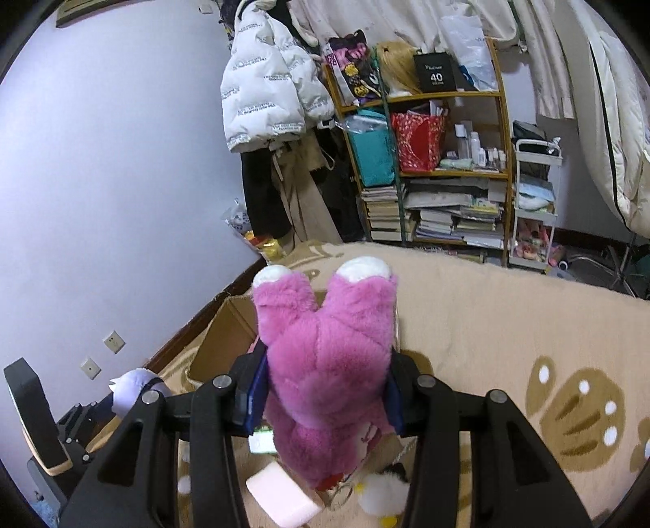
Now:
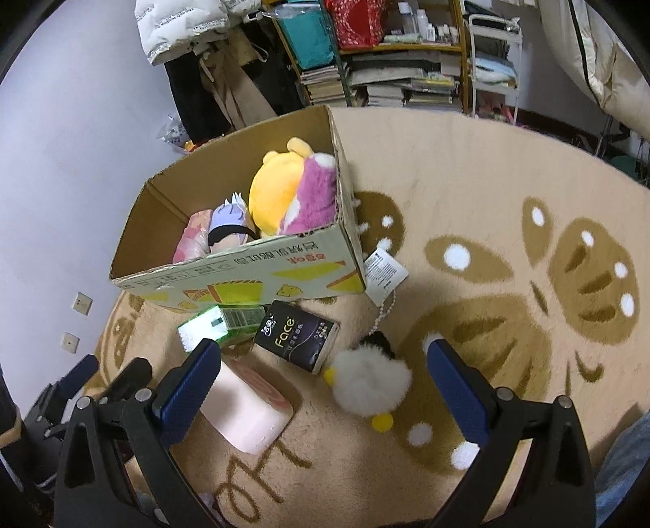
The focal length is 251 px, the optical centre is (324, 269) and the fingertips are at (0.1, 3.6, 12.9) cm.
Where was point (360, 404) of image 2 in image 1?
[377, 508]
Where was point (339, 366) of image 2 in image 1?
[366, 483]
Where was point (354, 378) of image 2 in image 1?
[375, 492]
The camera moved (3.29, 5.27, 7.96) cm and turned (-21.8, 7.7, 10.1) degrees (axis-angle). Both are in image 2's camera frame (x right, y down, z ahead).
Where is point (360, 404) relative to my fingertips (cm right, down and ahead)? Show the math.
In image 1: (377, 508)
Lens distortion: too large to triangulate
Depth: about 15.2 cm
Right of the camera: about 2.5 cm
Down from the camera: about 9.2 cm
From the fingertips = (right, down, depth) - fingertips = (2.5, 9.2, 15.2) - (0.1, 3.6, 12.9) = (2.4, 5.6, 2.3) cm
Between the fingers? no
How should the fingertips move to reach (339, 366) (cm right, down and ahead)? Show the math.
In image 1: (366, 483)
Lens distortion: too large to triangulate
Depth: about 16.4 cm
Right of the camera: about 1.1 cm
Down from the camera: about 6.7 cm
From the fingertips = (right, down, depth) - fingertips = (1.1, 6.7, 16.4) - (0.1, 3.6, 12.9) = (1.0, 3.1, 3.5) cm
Between the fingers? no
